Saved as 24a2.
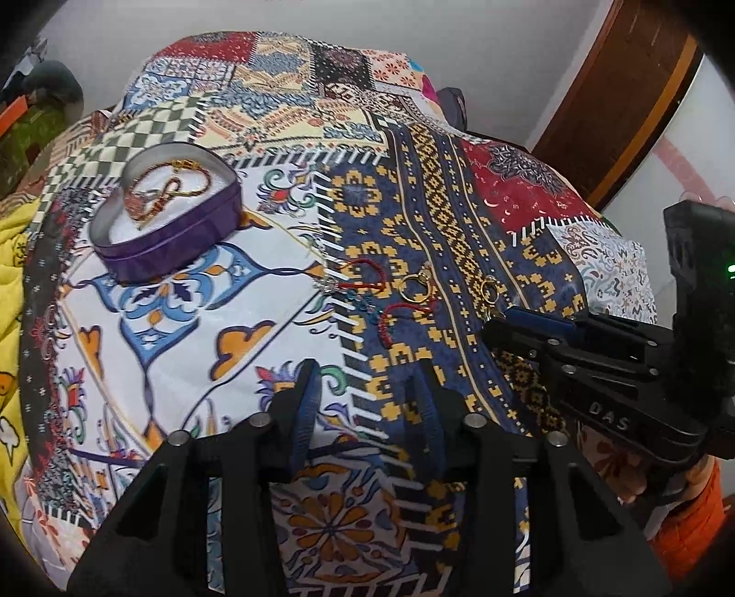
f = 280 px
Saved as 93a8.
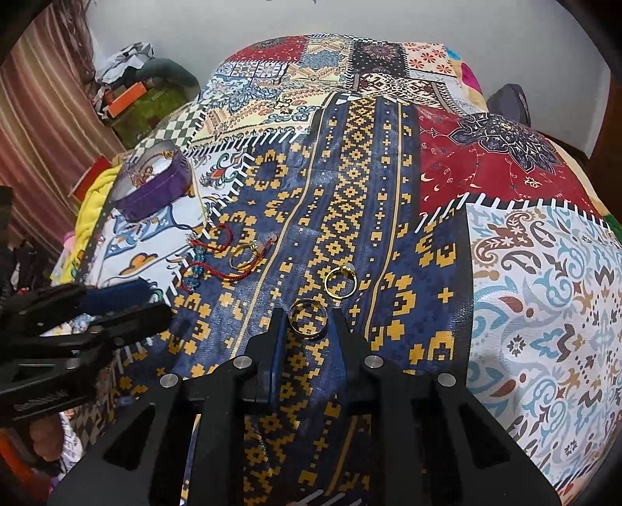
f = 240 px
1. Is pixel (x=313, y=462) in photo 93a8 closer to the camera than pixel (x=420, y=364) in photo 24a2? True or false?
True.
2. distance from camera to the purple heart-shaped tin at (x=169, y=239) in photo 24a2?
4.7 inches.
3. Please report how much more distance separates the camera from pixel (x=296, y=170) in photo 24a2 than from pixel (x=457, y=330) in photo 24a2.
1.4 inches.
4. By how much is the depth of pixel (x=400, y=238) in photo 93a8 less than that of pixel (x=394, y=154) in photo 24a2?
3.5 inches.
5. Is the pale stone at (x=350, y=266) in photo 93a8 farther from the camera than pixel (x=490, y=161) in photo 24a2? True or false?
False.
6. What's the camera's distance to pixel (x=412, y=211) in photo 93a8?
5.7 inches.
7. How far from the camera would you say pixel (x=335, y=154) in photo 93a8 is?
7.3 inches.
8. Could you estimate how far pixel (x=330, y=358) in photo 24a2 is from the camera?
5.3 inches.
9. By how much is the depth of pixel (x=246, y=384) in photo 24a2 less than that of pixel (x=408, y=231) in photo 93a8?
0.8 inches.
